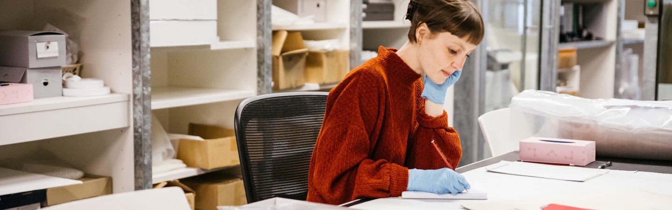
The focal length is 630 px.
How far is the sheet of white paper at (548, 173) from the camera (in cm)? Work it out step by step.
Edges: (490, 166), (601, 175)
True span ≈ 26.8 cm
Span in pixels = √((601 − 490)² + (175 − 166)²) = 111 px
Depth = focal length × true span ÷ span in pixels = 630 × 26.8 ÷ 111 = 152.1 cm
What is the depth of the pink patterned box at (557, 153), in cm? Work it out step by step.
Edges: (519, 148), (595, 154)
True span ≈ 19.9 cm
Span in pixels = √((595 − 519)² + (154 − 148)²) = 76 px
Depth = focal length × true span ÷ span in pixels = 630 × 19.9 ÷ 76 = 165.0 cm
